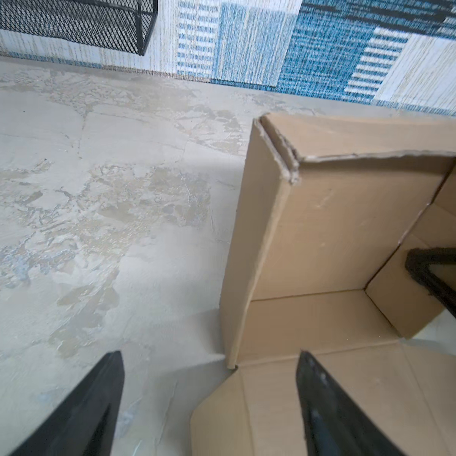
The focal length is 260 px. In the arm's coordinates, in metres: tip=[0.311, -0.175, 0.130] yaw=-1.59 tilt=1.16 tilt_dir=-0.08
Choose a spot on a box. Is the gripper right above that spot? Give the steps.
Box: pixel (357, 190)
Where the gripper would land: (180, 406)
Error right in the picture ≈ 0.098 m
Error up in the picture ≈ 0.097 m
Picture right, in the arm's axes = (cos(yaw), sin(yaw)) = (cos(-1.59), sin(-1.59)) = (-0.019, -1.000)
Picture up, in the arm's axes = (-sin(yaw), cos(yaw)) = (1.000, -0.019)
Move = error right × picture right + error up × picture up = 0.098 × (-0.019, -1.000) + 0.097 × (1.000, -0.019) = (0.095, -0.100) m
Goal = tip + move = (0.311, -0.175) + (0.095, -0.100) = (0.406, -0.275) m
Length of the move = √(0.095² + (-0.100)²) = 0.138 m
Lined up (within 0.02 m)? 0.138 ≥ 0.02, so no
